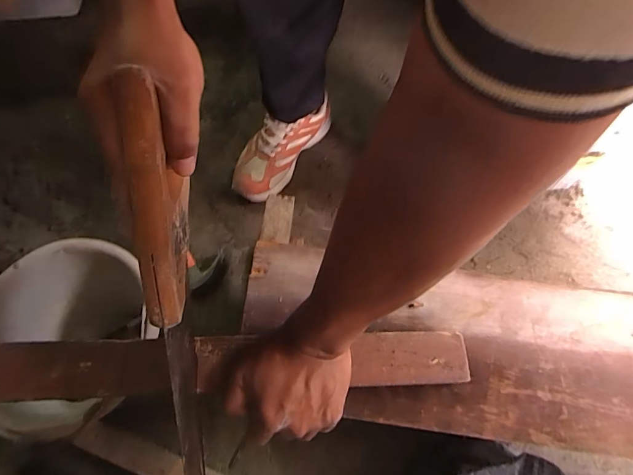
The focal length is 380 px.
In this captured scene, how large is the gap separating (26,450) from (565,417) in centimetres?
74.5

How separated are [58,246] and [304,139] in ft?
1.541

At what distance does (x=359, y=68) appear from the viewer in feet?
3.149

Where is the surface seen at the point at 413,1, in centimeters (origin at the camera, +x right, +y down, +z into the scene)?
(22.5, -55.7, 92.3)

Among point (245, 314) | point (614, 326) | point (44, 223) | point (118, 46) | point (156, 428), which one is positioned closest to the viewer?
point (118, 46)

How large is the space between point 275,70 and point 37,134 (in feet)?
1.877

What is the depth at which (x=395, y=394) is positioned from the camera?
0.415 meters

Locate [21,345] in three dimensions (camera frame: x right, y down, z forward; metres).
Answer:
(-0.294, 0.107, 0.356)

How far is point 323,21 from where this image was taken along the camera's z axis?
1.873 feet

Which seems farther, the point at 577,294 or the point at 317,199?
the point at 317,199

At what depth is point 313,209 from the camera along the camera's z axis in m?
0.768

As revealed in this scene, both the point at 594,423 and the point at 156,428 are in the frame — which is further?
the point at 156,428

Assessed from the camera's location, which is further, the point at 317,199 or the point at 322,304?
the point at 317,199

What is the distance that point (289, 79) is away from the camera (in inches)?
24.88

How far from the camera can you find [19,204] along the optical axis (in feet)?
2.133

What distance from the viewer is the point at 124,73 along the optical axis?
21.9 cm

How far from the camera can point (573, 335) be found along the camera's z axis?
472mm

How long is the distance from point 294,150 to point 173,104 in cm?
51.9

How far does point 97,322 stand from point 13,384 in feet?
0.940

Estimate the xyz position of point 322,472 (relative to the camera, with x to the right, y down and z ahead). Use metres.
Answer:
(0.007, 0.350, 0.572)

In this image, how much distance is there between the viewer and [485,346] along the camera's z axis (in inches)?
17.74

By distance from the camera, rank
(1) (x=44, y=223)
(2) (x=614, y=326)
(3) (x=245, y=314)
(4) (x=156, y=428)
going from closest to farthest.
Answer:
(3) (x=245, y=314) < (2) (x=614, y=326) < (4) (x=156, y=428) < (1) (x=44, y=223)

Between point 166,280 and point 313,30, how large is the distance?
48.7cm
